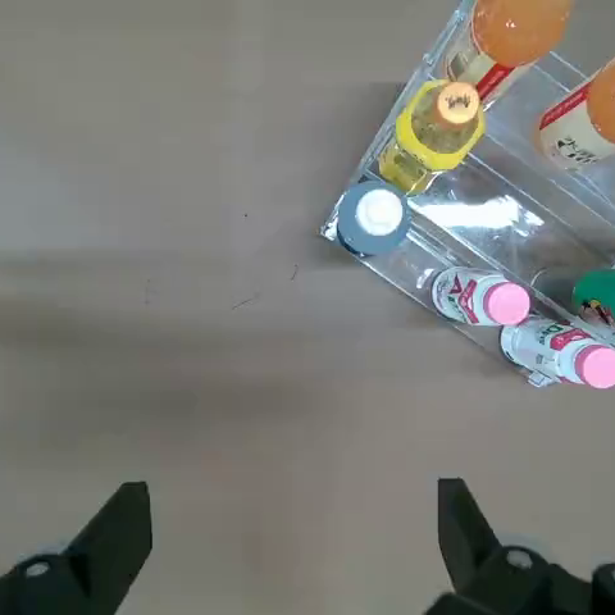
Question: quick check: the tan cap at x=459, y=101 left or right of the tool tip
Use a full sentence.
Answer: Aligning the TCP with the tan cap at x=459, y=101 requires a shift to the right.

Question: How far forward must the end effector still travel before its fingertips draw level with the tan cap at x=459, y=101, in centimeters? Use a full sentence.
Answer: Counting only the direction the gripper points, the tan cap at x=459, y=101 is ahead of the jaw tips by 19.7 centimeters.

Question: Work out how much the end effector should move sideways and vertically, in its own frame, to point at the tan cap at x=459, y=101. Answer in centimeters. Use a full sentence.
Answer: Aligning the claw with the tan cap at x=459, y=101 in the end effector's frame takes 9.7 centimeters to the right and 17.2 centimeters up.

